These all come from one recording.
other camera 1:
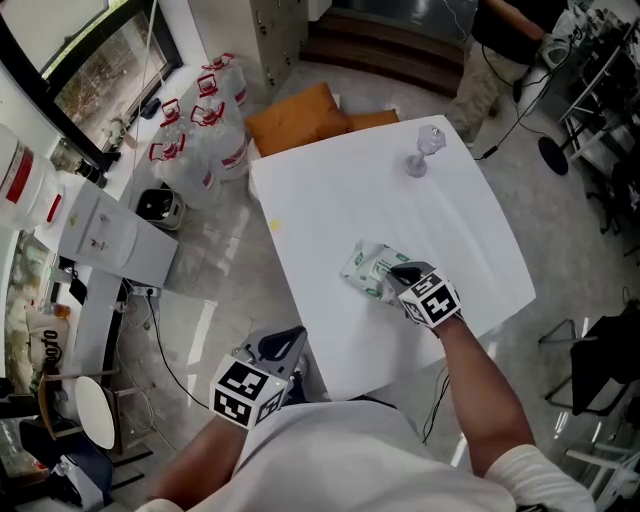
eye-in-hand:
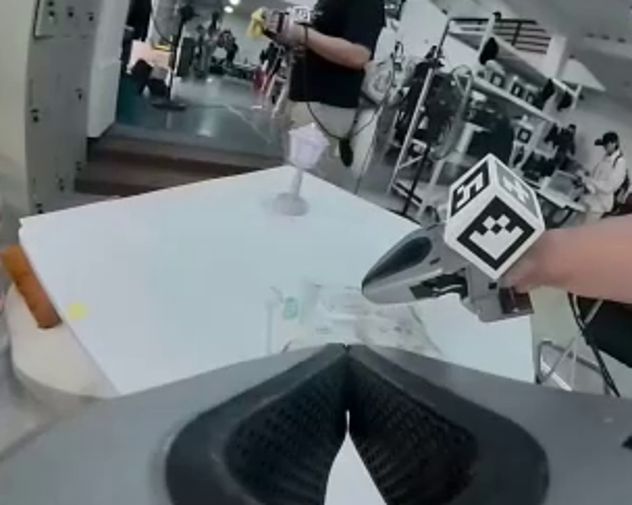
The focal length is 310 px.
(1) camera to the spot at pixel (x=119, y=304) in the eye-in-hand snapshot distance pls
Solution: 348 mm.
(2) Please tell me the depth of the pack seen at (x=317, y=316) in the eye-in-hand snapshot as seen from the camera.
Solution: 372 mm.
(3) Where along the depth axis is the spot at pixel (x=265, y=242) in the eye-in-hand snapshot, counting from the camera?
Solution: 547 mm.
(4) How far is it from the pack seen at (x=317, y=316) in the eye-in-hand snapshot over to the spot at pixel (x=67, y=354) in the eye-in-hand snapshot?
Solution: 273 mm.
